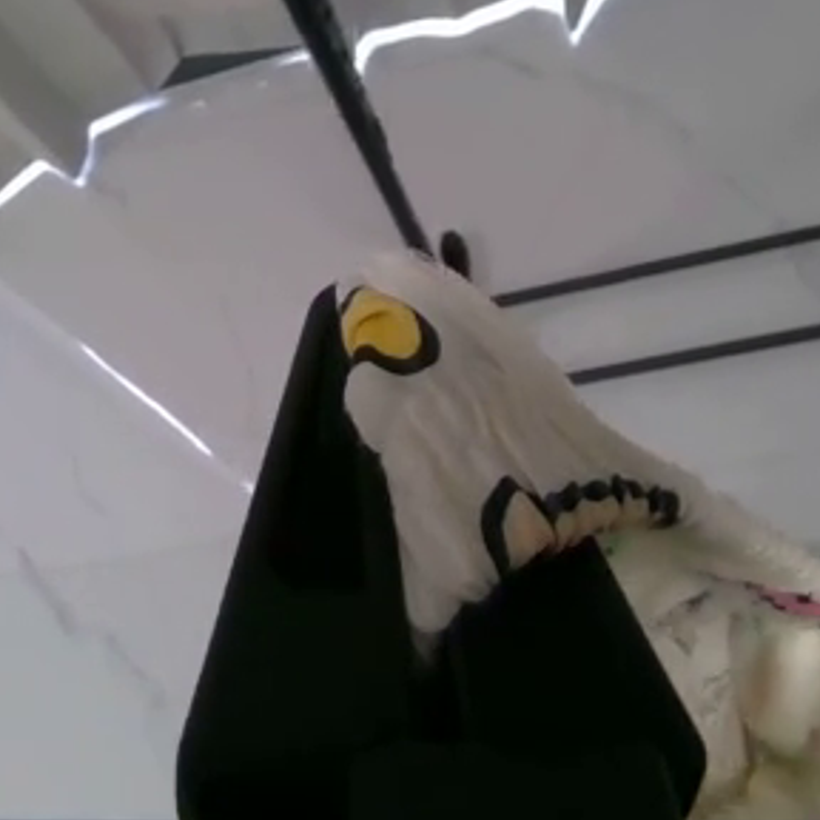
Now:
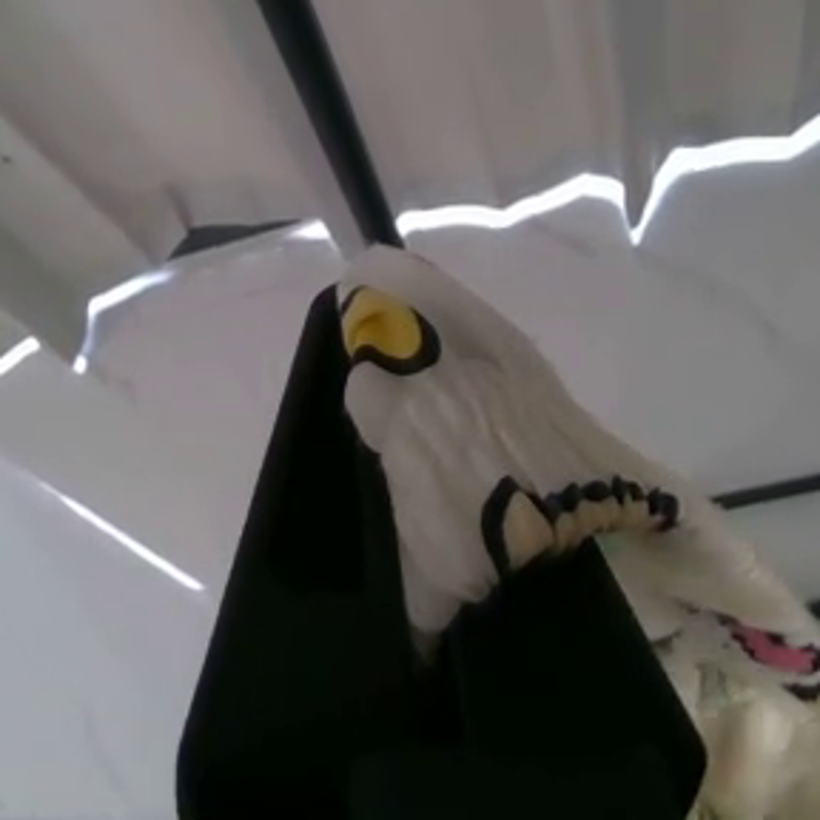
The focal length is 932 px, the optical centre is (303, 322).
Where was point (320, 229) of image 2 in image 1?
[302, 57]
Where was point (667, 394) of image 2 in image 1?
[592, 188]
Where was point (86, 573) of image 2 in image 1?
[82, 346]
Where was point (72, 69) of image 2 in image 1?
out of view
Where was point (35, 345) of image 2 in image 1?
[41, 169]
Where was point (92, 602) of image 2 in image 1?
[86, 369]
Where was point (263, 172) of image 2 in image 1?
[250, 1]
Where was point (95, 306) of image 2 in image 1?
[95, 129]
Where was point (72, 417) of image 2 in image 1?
[73, 220]
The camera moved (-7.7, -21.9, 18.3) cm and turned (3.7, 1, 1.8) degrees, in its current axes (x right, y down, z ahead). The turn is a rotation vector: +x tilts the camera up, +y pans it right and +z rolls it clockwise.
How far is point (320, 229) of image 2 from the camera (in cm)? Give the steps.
In image 1: (302, 57)
Lens distortion: small
Without the rotation = (302, 57) rotated by (-3.7, -1, -1.8) degrees = (279, 121)
Parallax in y = 121 − 229 = -108 px
Pixels from centre = 121 − 322 = -201 px
Depth = (focal length × move down − pixels from centre × move ahead) ÷ parallax = (932 × (-21.9) − (-201) × 18.3) ÷ (-108) = (-20410.8 − (-3678.3)) ÷ (-108) = -16732.5 ÷ (-108) = 154.9 cm
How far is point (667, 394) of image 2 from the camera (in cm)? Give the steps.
In image 1: (592, 188)
Lens distortion: small
Without the rotation = (592, 188) rotated by (-3.7, -1, -1.8) degrees = (569, 241)
Parallax in y = 241 − 394 = -153 px
Pixels from centre = 241 − 322 = -81 px
Depth = (focal length × move down − pixels from centre × move ahead) ÷ parallax = (932 × (-21.9) − (-81) × 18.3) ÷ (-153) = (-20410.8 − (-1482.3)) ÷ (-153) = -18928.5 ÷ (-153) = 123.7 cm
